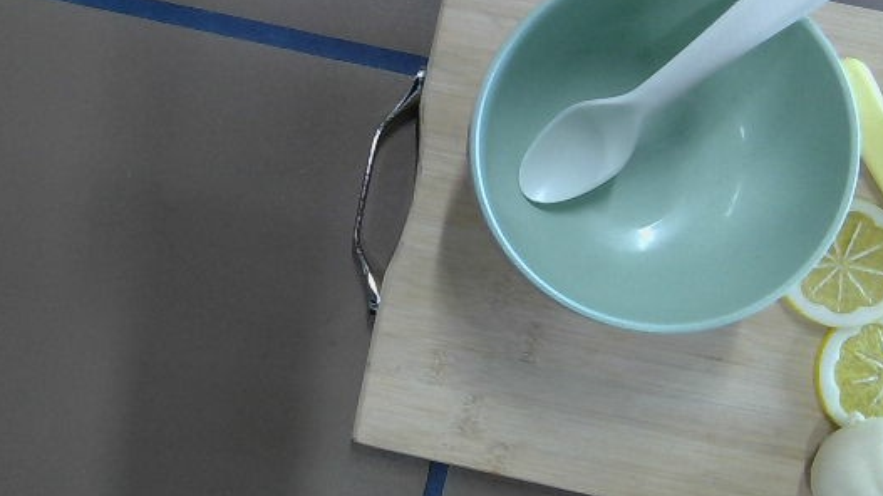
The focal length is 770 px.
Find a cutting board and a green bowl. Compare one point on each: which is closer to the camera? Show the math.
Cutting board: pixel (491, 379), depth ≈ 35.7 cm
Green bowl: pixel (729, 200), depth ≈ 32.0 cm
Comparison: 32.0 < 35.7
Closer to the camera: green bowl
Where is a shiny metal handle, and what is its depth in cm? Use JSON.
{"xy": [409, 106], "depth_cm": 36.6}
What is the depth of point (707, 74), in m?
0.291
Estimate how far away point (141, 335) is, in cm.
37.3
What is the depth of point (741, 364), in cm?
35.4
